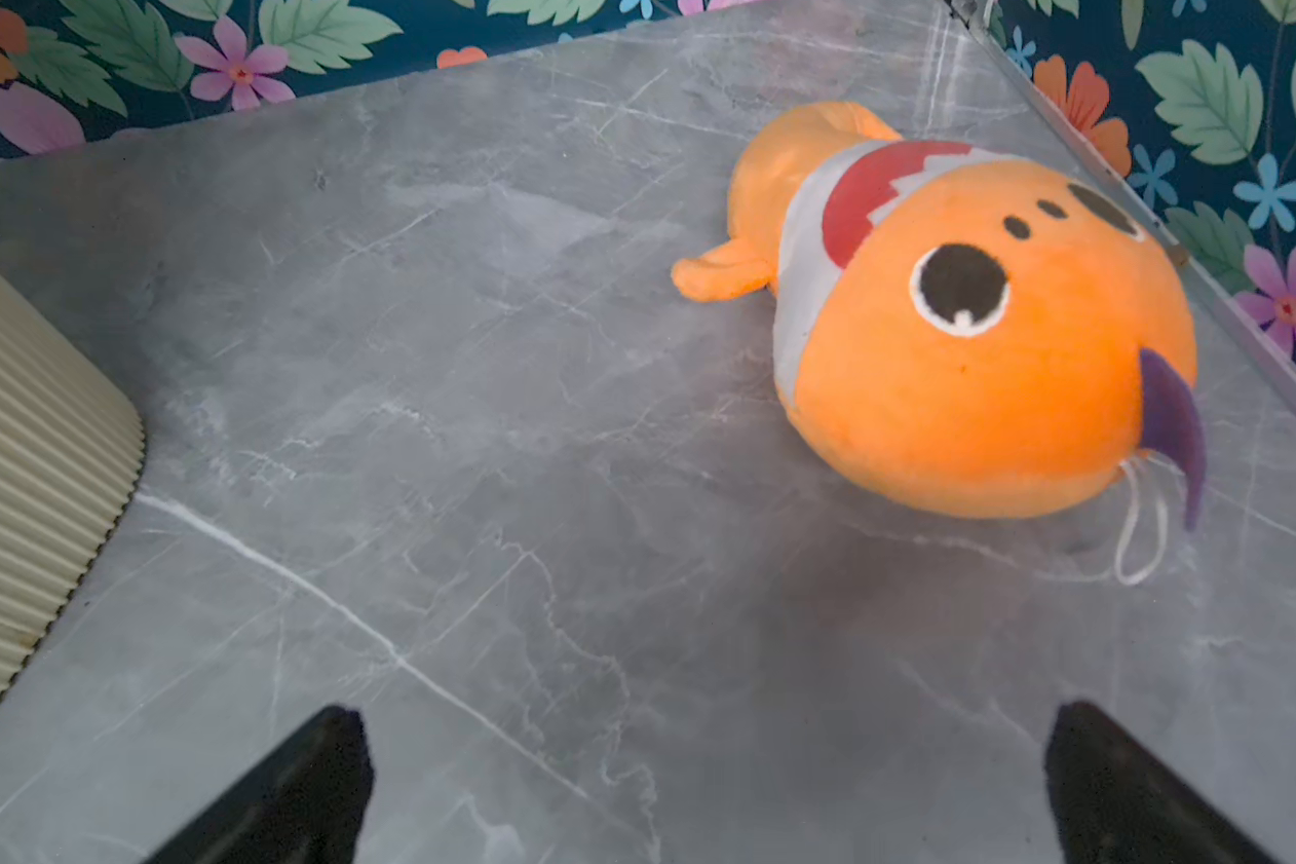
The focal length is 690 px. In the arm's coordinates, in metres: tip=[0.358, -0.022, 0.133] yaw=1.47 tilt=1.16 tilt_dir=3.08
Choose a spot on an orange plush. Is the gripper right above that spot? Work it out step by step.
Orange plush: at (973, 346)
Going straight down, the gripper lands at: (733, 855)
Offset right in the image ≈ 0.066 m
Offset up in the image ≈ 0.088 m
Image right, in the arm's axes = (cos(yaw), sin(yaw)) = (cos(1.47), sin(1.47)) = (0.101, 0.995)
Image up, in the arm's axes = (-sin(yaw), cos(yaw)) = (-0.995, 0.101)
Move = offset right · image right + offset up · image up = 0.066 · (0.101, 0.995) + 0.088 · (-0.995, 0.101) = (-0.081, 0.075) m
New position = tip + move = (0.358, -0.022) + (-0.081, 0.075) = (0.277, 0.053) m
Distance to move = √((-0.081)² + 0.075²) = 0.110 m
Lined up (within 0.02 m)? 0.110 ≥ 0.02, so no
